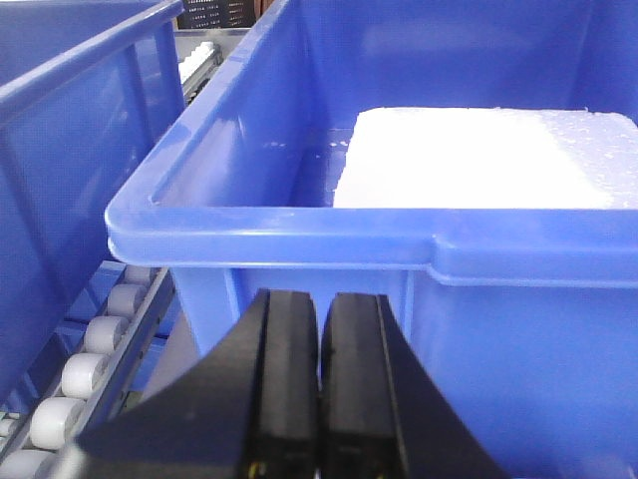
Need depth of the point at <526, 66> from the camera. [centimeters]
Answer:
55.8 centimeters
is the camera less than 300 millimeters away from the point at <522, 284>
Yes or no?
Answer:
yes
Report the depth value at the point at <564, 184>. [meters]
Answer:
0.349 meters
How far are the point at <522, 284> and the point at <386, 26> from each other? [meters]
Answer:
0.469 meters
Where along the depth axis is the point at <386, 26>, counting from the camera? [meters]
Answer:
0.555 meters
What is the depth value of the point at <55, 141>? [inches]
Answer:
13.4 inches
